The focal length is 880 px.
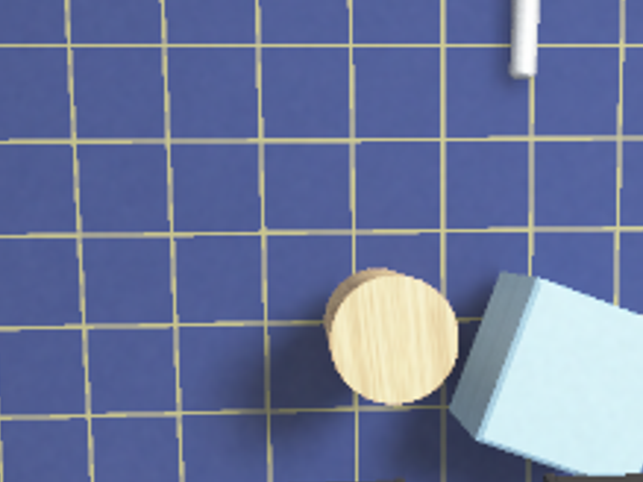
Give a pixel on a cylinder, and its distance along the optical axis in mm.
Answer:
[391, 336], 195 mm

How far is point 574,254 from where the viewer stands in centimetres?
24.6

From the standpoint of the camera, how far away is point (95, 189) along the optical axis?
0.797 feet

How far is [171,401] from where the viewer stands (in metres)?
0.24

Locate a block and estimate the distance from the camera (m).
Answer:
(568, 377), 0.204 m

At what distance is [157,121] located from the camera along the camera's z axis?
0.799ft
